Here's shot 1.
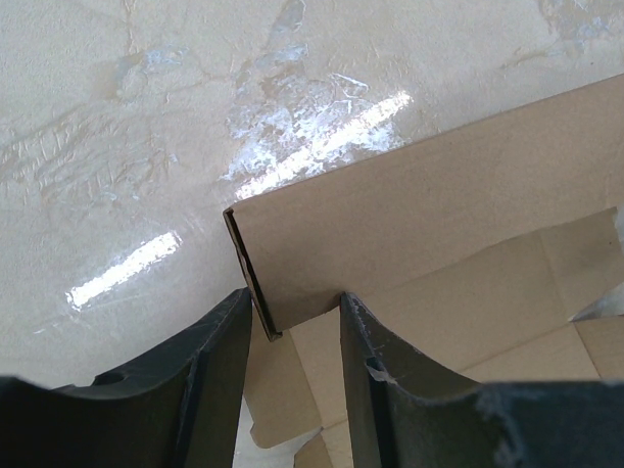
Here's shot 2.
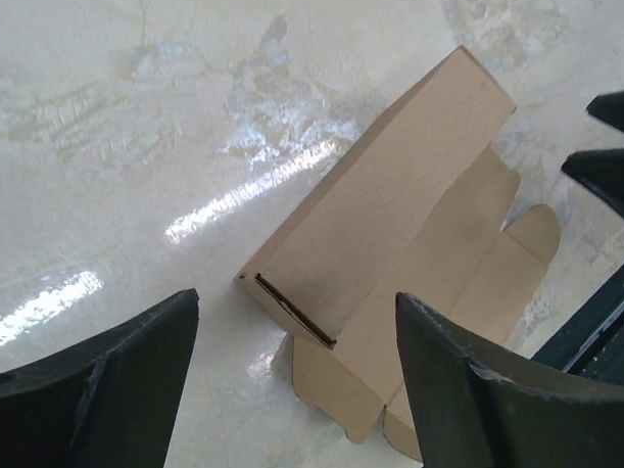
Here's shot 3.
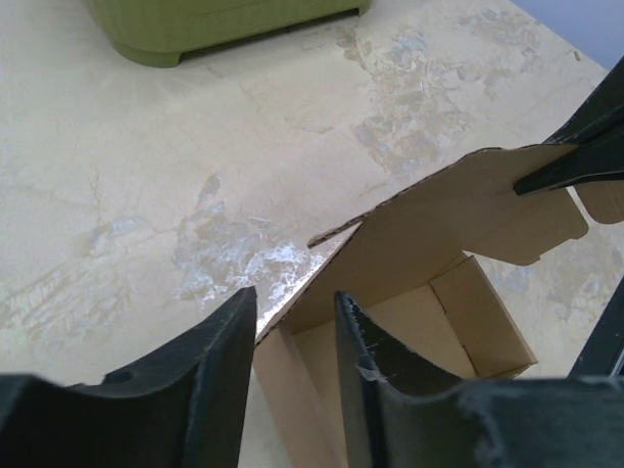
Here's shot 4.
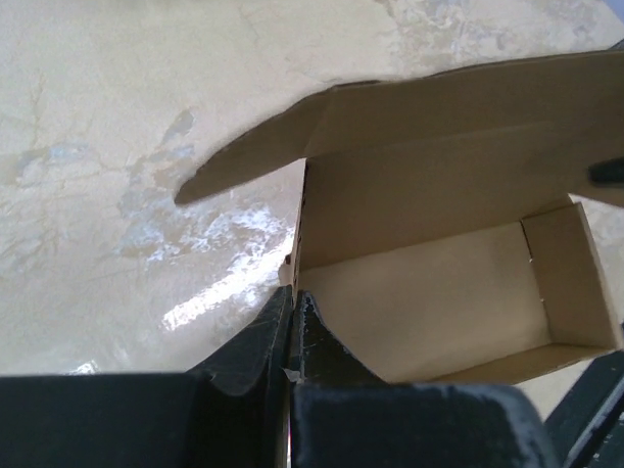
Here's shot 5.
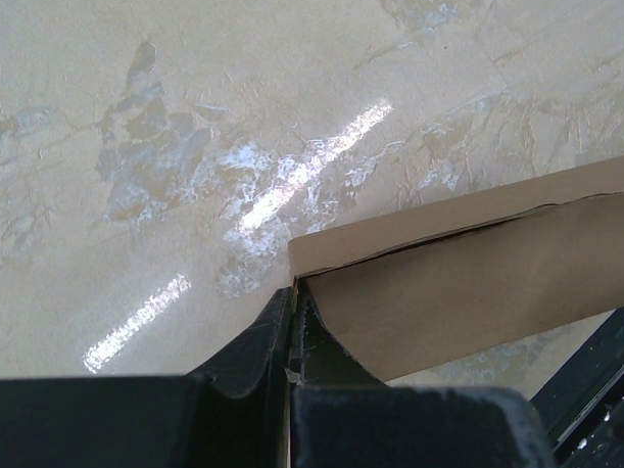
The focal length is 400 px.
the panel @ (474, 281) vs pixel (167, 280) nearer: the panel @ (474, 281)
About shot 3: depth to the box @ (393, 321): 32.2 cm
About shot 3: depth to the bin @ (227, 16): 37.9 cm
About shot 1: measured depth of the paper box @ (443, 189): 14.6 cm
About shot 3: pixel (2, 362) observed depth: 26.6 cm
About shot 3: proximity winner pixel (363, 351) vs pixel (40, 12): pixel (363, 351)
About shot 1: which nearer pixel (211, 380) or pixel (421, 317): pixel (211, 380)
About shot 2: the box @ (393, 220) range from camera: 20.2 cm
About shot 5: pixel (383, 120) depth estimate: 26.0 cm
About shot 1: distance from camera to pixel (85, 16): 22.0 cm
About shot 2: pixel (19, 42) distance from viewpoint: 24.3 cm
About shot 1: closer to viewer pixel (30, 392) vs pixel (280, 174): pixel (30, 392)
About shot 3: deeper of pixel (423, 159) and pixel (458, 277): pixel (423, 159)
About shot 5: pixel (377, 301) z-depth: 15.6 cm
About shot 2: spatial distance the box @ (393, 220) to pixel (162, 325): 12.6 cm
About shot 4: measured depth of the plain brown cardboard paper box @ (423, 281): 26.7 cm
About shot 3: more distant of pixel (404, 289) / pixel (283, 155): pixel (283, 155)
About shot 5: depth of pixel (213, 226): 24.8 cm
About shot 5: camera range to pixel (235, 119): 25.4 cm
